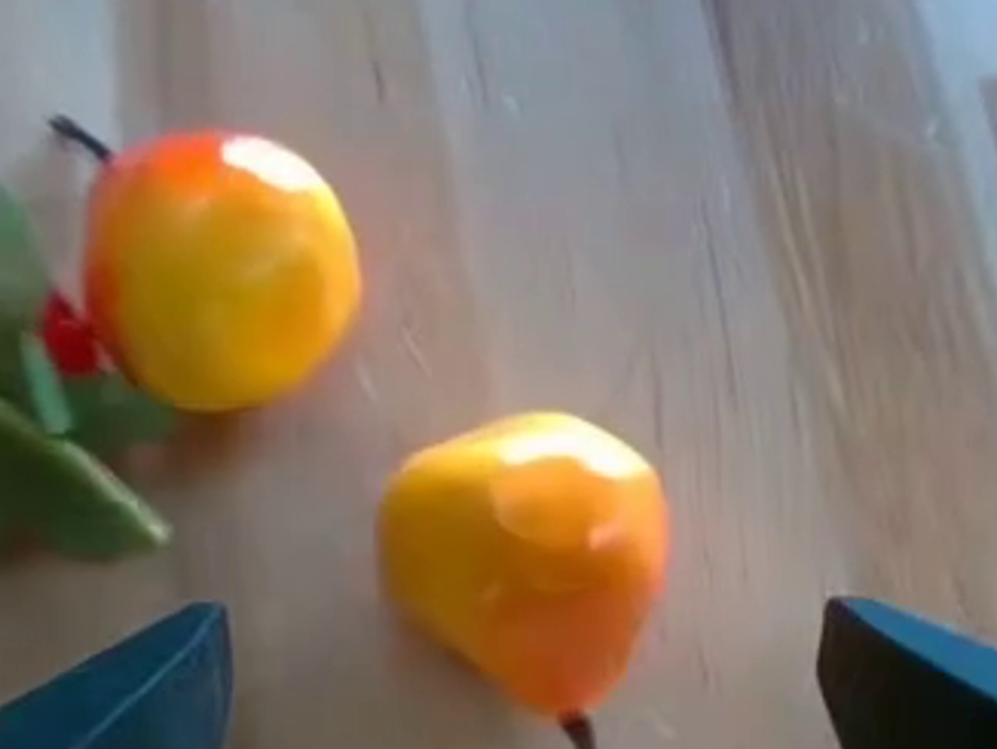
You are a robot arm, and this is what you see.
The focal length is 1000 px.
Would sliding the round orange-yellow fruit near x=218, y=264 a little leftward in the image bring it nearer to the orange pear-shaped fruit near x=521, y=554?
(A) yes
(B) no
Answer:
(B)
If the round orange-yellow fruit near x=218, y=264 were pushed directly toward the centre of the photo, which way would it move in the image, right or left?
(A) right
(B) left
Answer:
(A)
